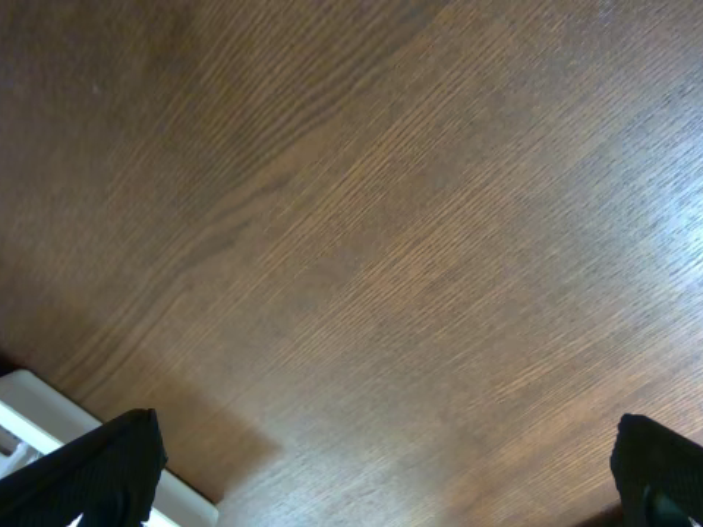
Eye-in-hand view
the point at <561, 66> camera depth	8.6 in
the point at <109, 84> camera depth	10.3 in
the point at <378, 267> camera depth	10.9 in
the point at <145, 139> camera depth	10.7 in
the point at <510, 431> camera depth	12.1 in
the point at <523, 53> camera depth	8.6 in
